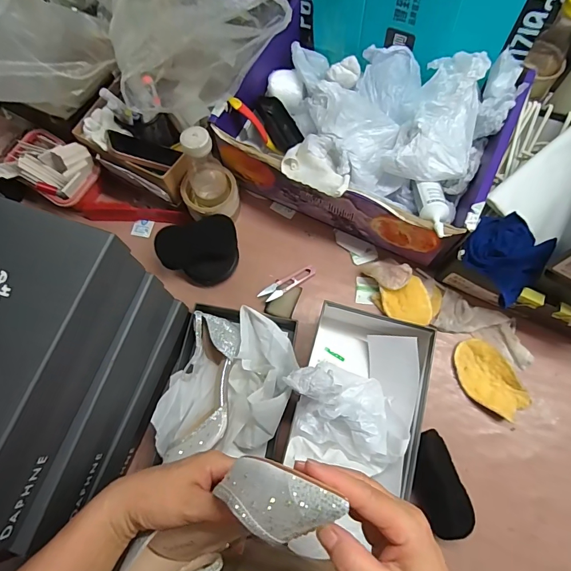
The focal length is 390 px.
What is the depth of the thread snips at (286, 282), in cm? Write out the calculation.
Edges: (258, 298), (310, 266)
Real size ≈ 10.0 cm
Size in the image = sqrt((310 - 258)^2 + (298 - 266)^2) = 61 px
Depth = focal length * real size / size in the image = 390 * 10.0 / 61 = 63.9 cm
